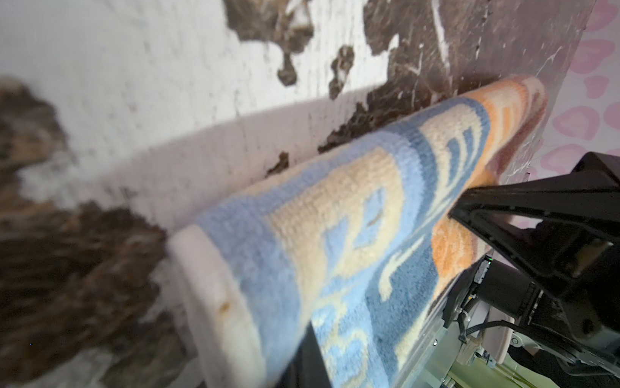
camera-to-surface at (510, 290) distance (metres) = 0.379
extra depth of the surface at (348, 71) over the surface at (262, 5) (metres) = 0.026
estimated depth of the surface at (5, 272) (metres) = 0.038
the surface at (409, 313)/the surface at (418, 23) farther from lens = surface at (409, 313)
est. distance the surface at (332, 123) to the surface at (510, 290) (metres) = 0.426
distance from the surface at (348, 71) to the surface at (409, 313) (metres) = 0.123
